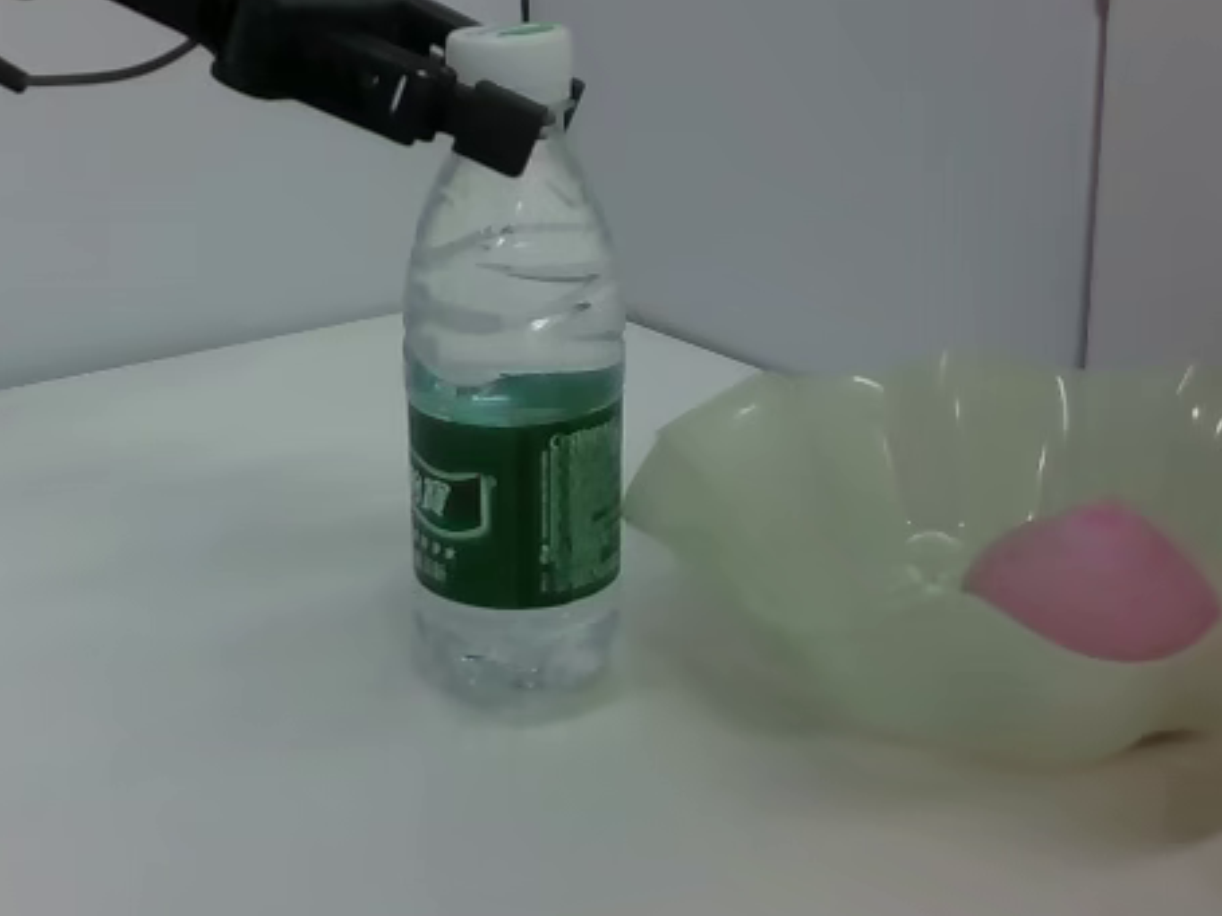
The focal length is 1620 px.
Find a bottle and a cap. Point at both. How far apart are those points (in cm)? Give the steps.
Bottle: pixel (514, 310), depth ≈ 42.0 cm
Cap: pixel (525, 57), depth ≈ 40.8 cm
Offset in the image plane ≈ 6.2 cm
Depth offset = 42.0 - 40.8 = 1.2 cm
Distance = sqrt(offset in the image plane^2 + depth offset^2) = sqrt(6.2^2 + 1.2^2) = 6.3 cm
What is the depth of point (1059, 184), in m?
0.57
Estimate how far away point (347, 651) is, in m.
0.51
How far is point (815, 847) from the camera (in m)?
0.39
